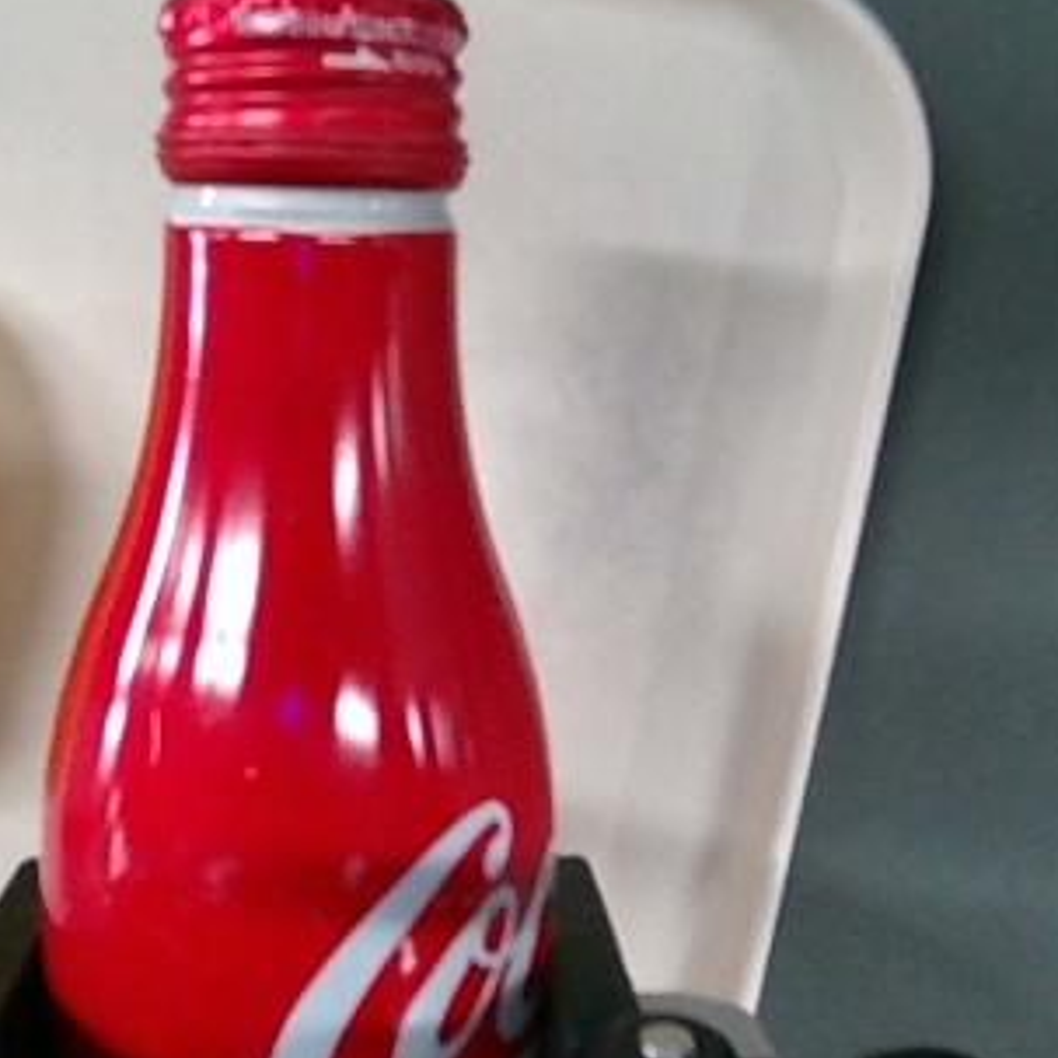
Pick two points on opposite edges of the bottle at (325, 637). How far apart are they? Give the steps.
Real size ≈ 3.8 cm
Edges: (82, 637), (518, 637)
Size in pixels = 518 - 82 = 436 px
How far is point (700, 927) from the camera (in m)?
0.21
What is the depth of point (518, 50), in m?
0.21
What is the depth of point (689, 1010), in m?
0.11
